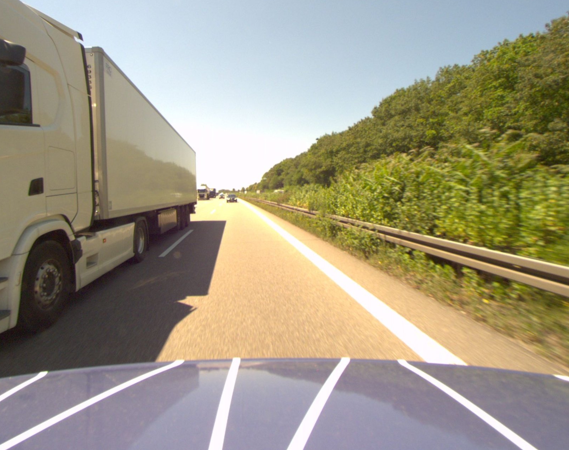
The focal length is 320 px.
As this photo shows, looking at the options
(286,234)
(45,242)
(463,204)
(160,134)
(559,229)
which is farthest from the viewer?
(286,234)

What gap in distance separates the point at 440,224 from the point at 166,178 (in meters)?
7.71

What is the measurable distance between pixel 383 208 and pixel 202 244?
18.7ft

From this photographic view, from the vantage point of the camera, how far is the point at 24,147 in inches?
120

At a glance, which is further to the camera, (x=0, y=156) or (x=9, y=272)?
(x=9, y=272)

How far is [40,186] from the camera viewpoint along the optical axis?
3.34 meters

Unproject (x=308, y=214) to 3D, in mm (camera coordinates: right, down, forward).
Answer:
(891, -513, 14311)

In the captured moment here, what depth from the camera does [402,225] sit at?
6.76 meters

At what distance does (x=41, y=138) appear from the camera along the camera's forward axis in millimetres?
3413

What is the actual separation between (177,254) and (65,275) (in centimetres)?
478

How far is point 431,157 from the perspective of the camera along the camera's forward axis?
7.65 m

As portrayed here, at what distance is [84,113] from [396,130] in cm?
5326

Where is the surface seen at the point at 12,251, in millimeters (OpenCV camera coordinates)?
(-2765, 275, 2917)

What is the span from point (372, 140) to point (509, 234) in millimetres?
61178

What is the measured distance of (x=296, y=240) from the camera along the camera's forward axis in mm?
10997

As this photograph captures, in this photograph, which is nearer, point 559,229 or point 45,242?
point 45,242

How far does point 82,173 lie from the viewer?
435 centimetres

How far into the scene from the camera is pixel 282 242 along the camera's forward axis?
34.8 ft

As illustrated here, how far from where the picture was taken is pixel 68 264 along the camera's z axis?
4100mm

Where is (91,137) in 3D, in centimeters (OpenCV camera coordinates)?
(-306, -138, 460)

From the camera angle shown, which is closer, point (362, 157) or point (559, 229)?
point (559, 229)

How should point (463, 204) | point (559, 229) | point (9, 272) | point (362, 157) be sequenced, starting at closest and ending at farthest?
point (9, 272) < point (559, 229) < point (463, 204) < point (362, 157)

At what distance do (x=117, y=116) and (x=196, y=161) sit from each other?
12466 mm
